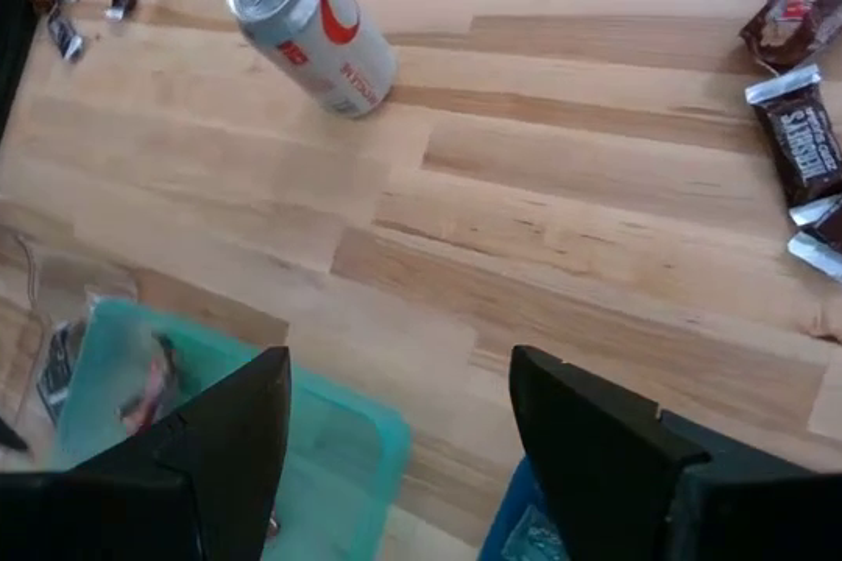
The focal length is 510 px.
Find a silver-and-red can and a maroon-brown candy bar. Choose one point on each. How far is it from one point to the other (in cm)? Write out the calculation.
Silver-and-red can: at (314, 36), depth: about 28.6 cm
Maroon-brown candy bar: at (785, 98), depth: about 26.1 cm
Gap in the image plane: about 25.2 cm
Depth gap = 28.6 - 26.1 = 2.5 cm
Total distance = sqrt(gap in the image plane^2 + depth gap^2) = sqrt(25.2^2 + 2.5^2) = 25.3 cm
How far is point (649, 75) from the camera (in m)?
0.301
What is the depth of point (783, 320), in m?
0.260
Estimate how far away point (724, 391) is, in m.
0.266
